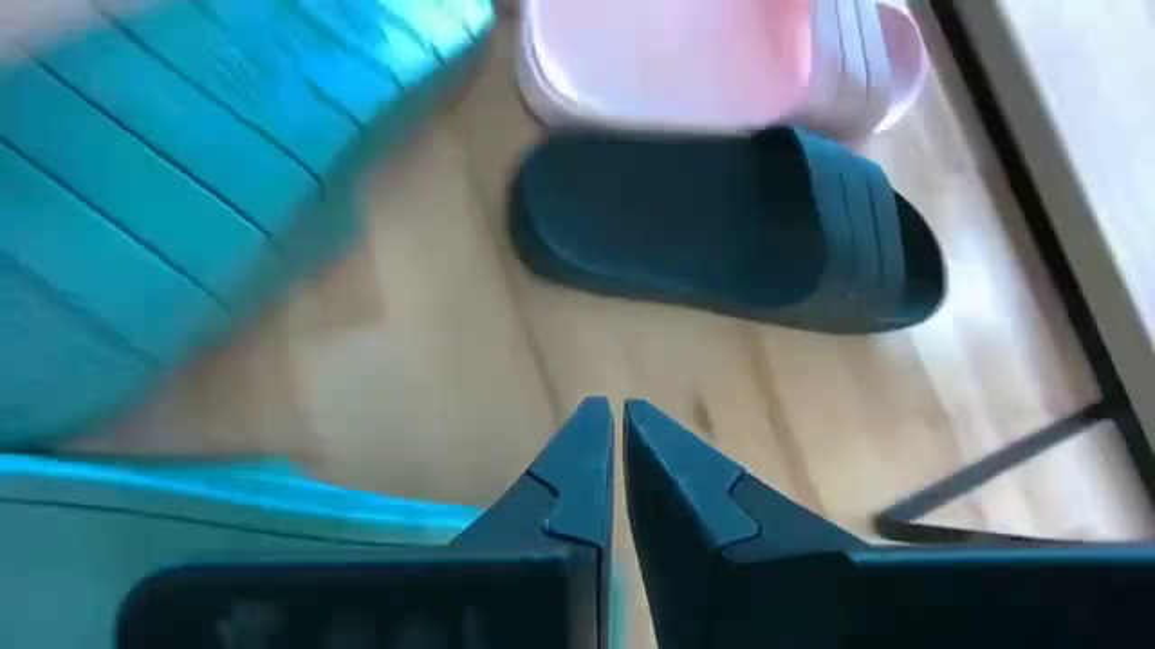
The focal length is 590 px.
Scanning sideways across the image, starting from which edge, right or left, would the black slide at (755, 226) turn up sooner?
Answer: right
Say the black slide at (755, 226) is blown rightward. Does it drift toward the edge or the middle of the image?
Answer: the edge
